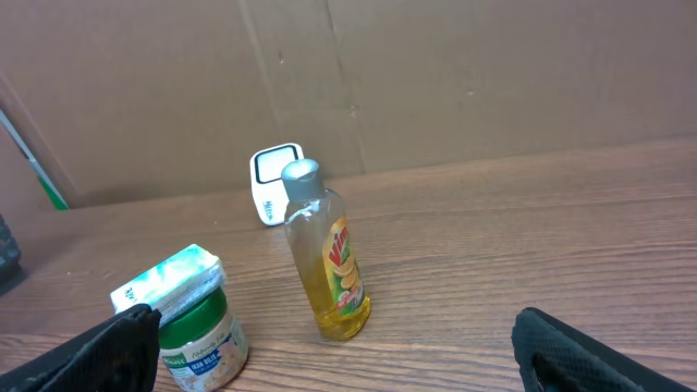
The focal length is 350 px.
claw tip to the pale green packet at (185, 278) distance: 22 centimetres
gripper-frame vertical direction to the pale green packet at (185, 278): down
